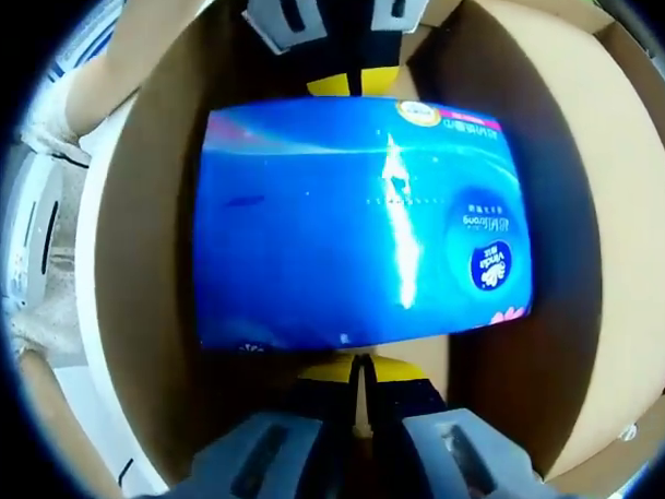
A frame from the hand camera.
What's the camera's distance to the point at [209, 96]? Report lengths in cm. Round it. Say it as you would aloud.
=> Nine centimetres
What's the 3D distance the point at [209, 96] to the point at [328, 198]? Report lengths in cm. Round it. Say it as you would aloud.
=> Nine centimetres
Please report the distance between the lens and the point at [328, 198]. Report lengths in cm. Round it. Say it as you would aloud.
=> Seven centimetres
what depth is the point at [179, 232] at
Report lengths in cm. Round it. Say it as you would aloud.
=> Eight centimetres
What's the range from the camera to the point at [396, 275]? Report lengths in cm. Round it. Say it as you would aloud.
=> Seven centimetres
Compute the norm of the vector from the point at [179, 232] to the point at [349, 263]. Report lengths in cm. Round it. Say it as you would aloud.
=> Seven centimetres
